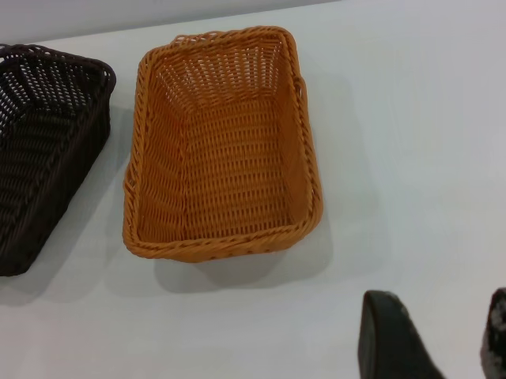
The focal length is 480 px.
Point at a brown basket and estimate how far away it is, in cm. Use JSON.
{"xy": [222, 150], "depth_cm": 58.8}
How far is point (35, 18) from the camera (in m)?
0.741
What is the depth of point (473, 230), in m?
0.494
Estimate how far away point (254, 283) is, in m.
0.501
